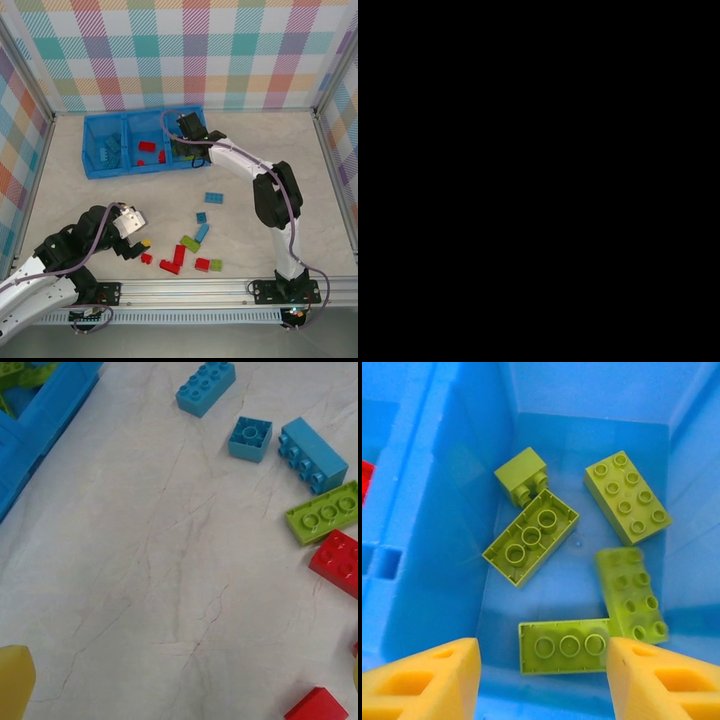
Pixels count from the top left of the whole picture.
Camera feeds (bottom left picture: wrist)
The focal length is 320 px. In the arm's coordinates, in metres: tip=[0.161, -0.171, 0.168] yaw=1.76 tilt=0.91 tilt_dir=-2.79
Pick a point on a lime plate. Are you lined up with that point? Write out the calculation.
Lime plate: at (331, 511)
Spot straight below the gripper: (237, 679)
Offset right in the picture ≈ 0.084 m
Offset up in the picture ≈ 0.123 m
Picture right, in the arm's axes = (cos(yaw), sin(yaw)) = (cos(1.76), sin(1.76)) = (-0.188, 0.982)
Picture up, in the arm's axes = (-sin(yaw), cos(yaw)) = (-0.982, -0.188)
Move = offset right · picture right + offset up · picture up = 0.084 · (-0.188, 0.982) + 0.123 · (-0.982, -0.188) = (-0.137, 0.059) m
Target = tip + move = (0.161, -0.171) + (-0.137, 0.059) = (0.024, -0.112) m
Distance to move = √((-0.137)² + 0.059²) = 0.149 m
Lined up (within 0.02 m)? 0.149 ≥ 0.02, so no
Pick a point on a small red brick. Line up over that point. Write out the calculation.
Small red brick: at (316, 713)
Spot straight below the gripper: (237, 679)
Offset right in the picture ≈ 0.047 m
Offset up in the picture ≈ -0.021 m
Picture right, in the arm's axes = (cos(yaw), sin(yaw)) = (cos(1.76), sin(1.76)) = (-0.188, 0.982)
Picture up, in the arm's axes = (-sin(yaw), cos(yaw)) = (-0.982, -0.188)
Move = offset right · picture right + offset up · picture up = 0.047 · (-0.188, 0.982) + (-0.021) · (-0.982, -0.188) = (0.012, 0.050) m
Target = tip + move = (0.161, -0.171) + (0.012, 0.050) = (0.173, -0.121) m
Distance to move = √(0.012² + 0.050²) = 0.051 m
Already lined up (within 0.02 m)? 0.051 ≥ 0.02, so no
